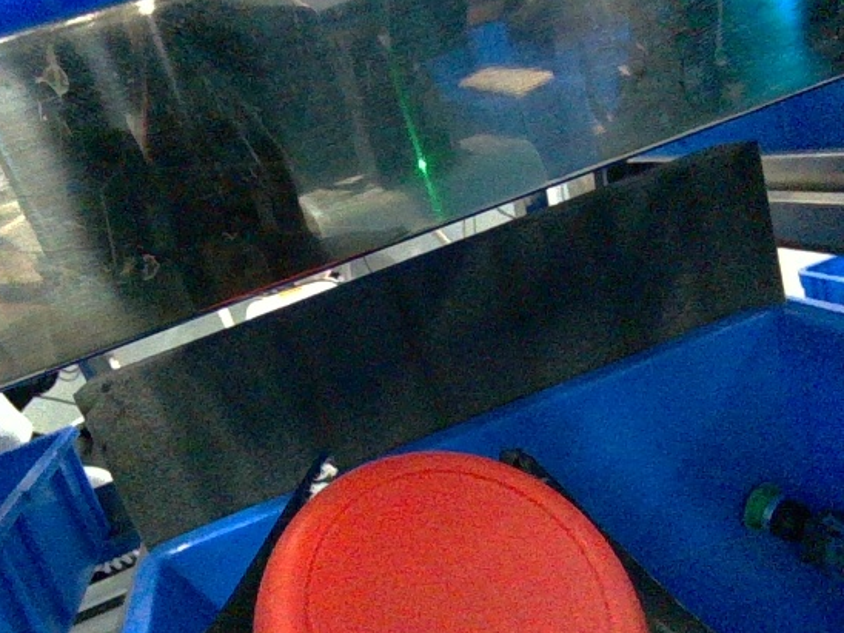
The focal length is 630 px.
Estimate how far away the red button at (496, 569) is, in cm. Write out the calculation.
True size: about 3.6 cm
Edge pixels: (265, 569), (624, 569)
Size in pixels = 624 - 265 = 359 px
Depth = focal length * true size / size in pixels = 630 * 3.6 / 359 = 6.3 cm
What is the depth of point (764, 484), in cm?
44.7
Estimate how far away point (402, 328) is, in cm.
39.9
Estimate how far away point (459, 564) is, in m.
0.067
